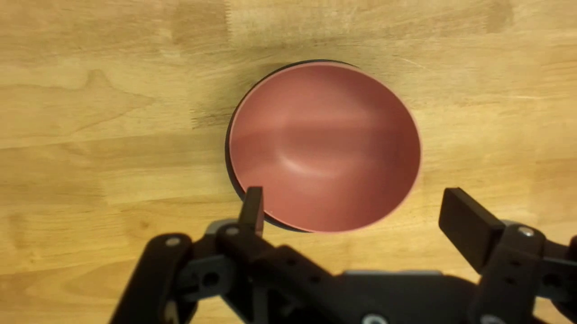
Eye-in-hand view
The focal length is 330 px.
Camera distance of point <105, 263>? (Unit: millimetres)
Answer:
approximately 407 mm
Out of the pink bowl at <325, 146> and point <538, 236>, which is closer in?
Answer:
point <538, 236>
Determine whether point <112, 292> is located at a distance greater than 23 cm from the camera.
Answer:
yes
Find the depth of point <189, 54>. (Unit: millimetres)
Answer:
approximately 336 mm
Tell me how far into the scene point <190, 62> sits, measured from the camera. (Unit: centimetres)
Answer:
approximately 33.9 cm
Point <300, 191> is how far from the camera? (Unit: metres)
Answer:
approximately 0.365 m
